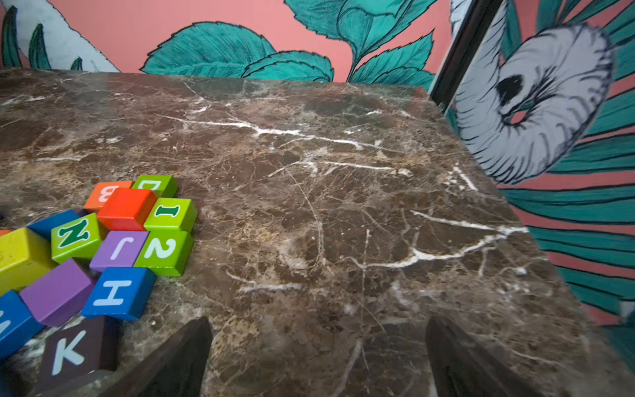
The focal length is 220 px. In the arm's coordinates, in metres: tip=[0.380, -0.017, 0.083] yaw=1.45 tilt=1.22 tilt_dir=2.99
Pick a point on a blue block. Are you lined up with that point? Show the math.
Blue block: at (117, 299)
Spot straight below the gripper: (306, 364)
Error right in the image ≈ -0.126 m
Error up in the image ≈ 0.029 m
Image right, in the arm's axes = (cos(yaw), sin(yaw)) = (cos(1.45), sin(1.45)) = (0.121, 0.993)
Image up, in the arm's axes = (-sin(yaw), cos(yaw)) = (-0.993, 0.121)
Move = error right * image right + error up * image up = -0.126 * (0.121, 0.993) + 0.029 * (-0.993, 0.121) = (-0.044, -0.122) m
Goal = tip + move = (0.380, -0.017) + (-0.044, -0.122) = (0.336, -0.139) m
Distance to move = sqrt((-0.044)^2 + (-0.122)^2) = 0.130 m
Lined up (within 0.02 m)? 0.130 >= 0.02, so no
